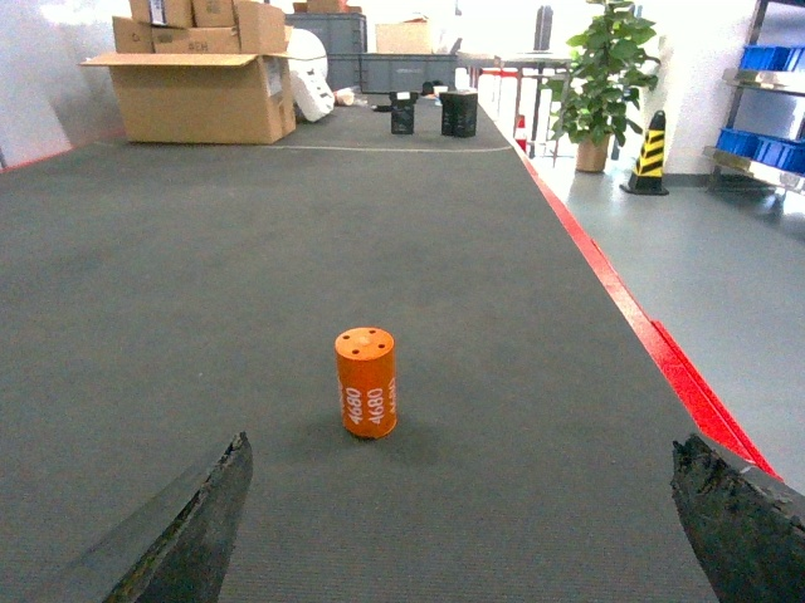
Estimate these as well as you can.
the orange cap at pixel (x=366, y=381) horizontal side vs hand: left
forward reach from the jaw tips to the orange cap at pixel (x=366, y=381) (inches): 8.5
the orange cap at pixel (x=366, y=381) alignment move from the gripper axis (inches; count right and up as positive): -1.7, -6.2
